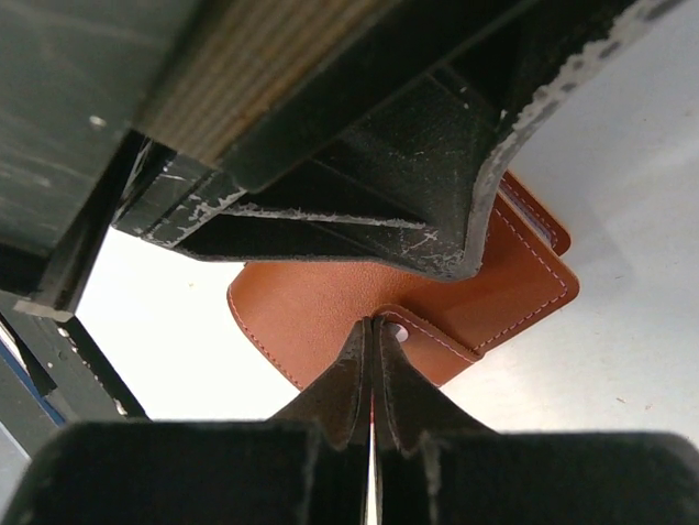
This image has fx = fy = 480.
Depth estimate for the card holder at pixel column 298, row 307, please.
about 6.4 inches
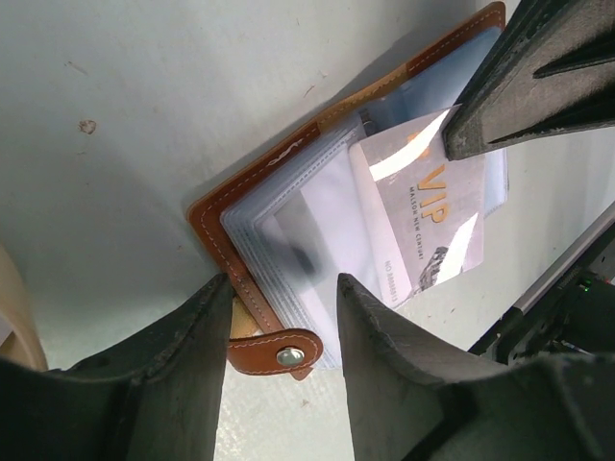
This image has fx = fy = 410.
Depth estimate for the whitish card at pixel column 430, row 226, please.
about 7.0 inches
